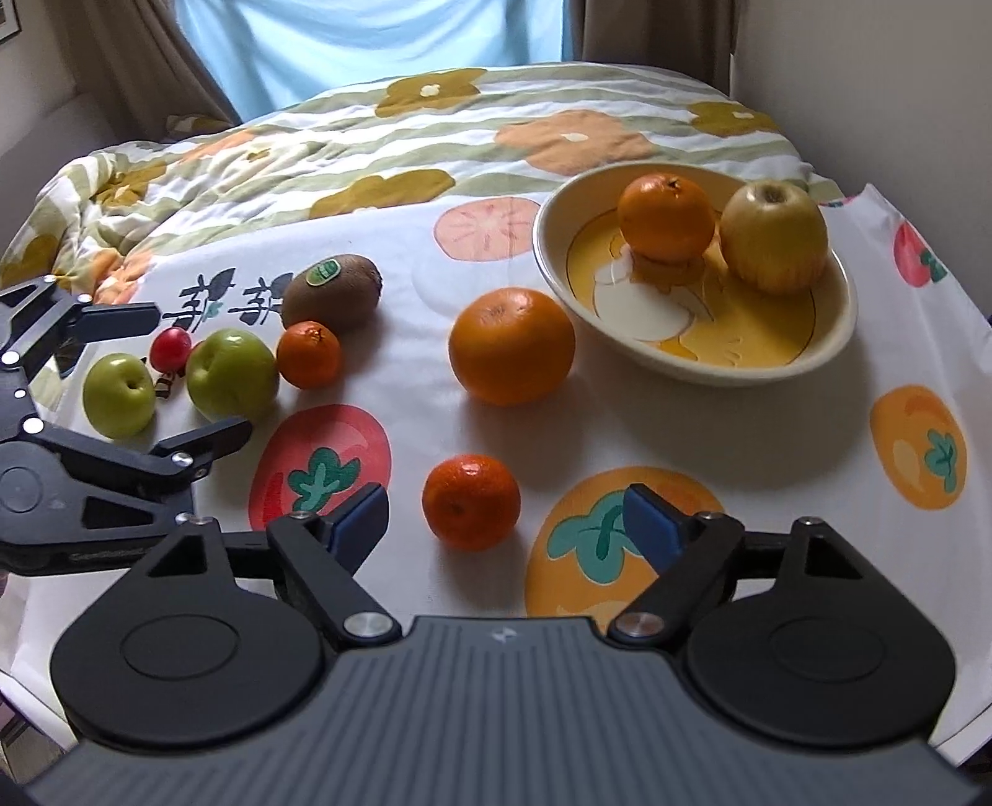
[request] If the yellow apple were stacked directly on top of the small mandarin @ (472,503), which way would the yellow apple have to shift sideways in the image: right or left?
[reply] left
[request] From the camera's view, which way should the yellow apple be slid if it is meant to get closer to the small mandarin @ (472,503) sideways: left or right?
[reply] left
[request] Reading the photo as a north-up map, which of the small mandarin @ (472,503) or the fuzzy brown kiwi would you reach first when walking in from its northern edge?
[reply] the fuzzy brown kiwi
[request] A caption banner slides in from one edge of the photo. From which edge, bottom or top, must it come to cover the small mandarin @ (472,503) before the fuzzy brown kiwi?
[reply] bottom
